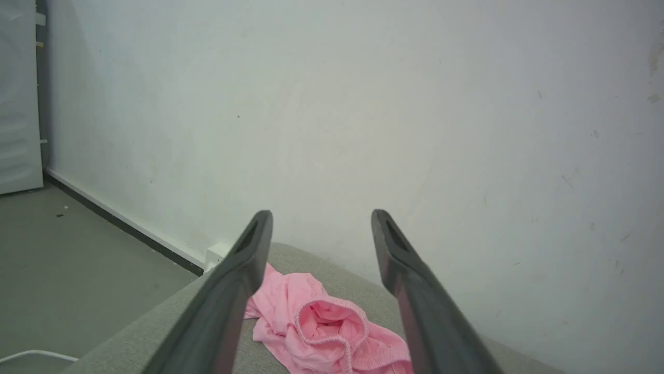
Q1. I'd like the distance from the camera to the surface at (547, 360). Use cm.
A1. 55.1 centimetres

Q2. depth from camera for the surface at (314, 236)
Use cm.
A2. 69.8 centimetres

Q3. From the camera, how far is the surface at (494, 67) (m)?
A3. 0.480 metres

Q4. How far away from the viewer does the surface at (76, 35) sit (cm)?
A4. 85.9 centimetres

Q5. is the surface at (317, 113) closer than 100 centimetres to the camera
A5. Yes

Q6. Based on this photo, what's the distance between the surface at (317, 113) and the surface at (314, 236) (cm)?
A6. 32.3 centimetres

